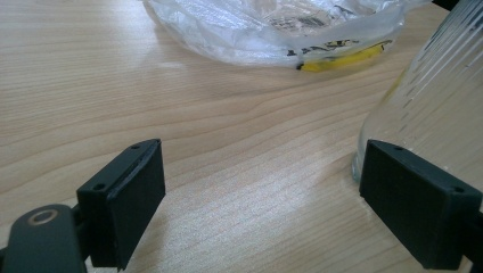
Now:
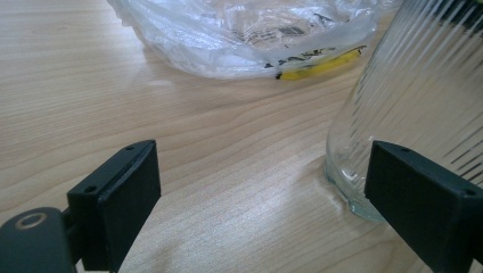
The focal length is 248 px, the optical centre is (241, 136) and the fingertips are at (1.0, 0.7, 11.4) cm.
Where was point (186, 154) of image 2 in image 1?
[201, 143]
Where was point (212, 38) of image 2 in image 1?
[236, 16]
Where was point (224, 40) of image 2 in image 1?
[249, 20]
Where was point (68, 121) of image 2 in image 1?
[71, 99]
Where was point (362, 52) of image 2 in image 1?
[385, 48]
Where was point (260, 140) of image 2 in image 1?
[281, 133]
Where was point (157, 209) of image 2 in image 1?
[169, 203]
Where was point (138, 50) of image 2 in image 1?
[150, 29]
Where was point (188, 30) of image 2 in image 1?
[209, 6]
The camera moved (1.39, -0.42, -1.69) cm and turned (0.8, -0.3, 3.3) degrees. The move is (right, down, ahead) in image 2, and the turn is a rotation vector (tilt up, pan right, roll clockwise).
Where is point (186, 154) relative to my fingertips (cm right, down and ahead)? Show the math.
Same point in image 1: (201, 143)
Lens distortion: small
Corrected for the turn = (201, 143) rotated by (-0.8, 0.3, -3.3) degrees = (203, 149)
Parallax in x = 203 - 186 = 17 px
Pixels from centre = 203 - 241 = -38 px
Depth = (focal length * move right - pixels from centre * move ahead) / parallax = (248 * 1.39 - (-38) * (-1.69)) / 17 = (344.72 - 64.22) / 17 = 280.5 / 17 = 16.5 cm
Right of the camera = (x - centre x) * depth / focal length = (186 - 241) * 16.5 / 248 = -3.7 cm
Down from the camera = (y - centre y) * depth / focal length = (154 - 136) * 16.5 / 248 = 1.2 cm
Offset = (right, down, depth) - fingertips = (-3.7, 1.2, 16.5) - (1.0, 0.7, 11.4) = (-4.7, 0.5, 5.1) cm
If I closed now, would that point be between the fingertips? no
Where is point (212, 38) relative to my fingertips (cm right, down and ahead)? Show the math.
Same point in image 1: (236, 16)
Lens distortion: small
Corrected for the turn = (236, 16) rotated by (-0.8, 0.3, -3.3) degrees = (231, 21)
Parallax in x = 231 - 212 = 19 px
Pixels from centre = 231 - 241 = -10 px
Depth = (focal length * move right - pixels from centre * move ahead) / parallax = (248 * 1.39 - (-10) * (-1.69)) / 19 = (344.72 - 16.9) / 19 = 327.82 / 19 = 17.3 cm
Right of the camera = (x - centre x) * depth / focal length = (212 - 241) * 17.3 / 248 = -2.0 cm
Down from the camera = (y - centre y) * depth / focal length = (38 - 136) * 17.3 / 248 = -6.8 cm
Offset = (right, down, depth) - fingertips = (-2.0, -6.8, 17.3) - (1.0, 0.7, 11.4) = (-3.0, -7.5, 5.9) cm
If I closed now, would that point be between the fingertips? no
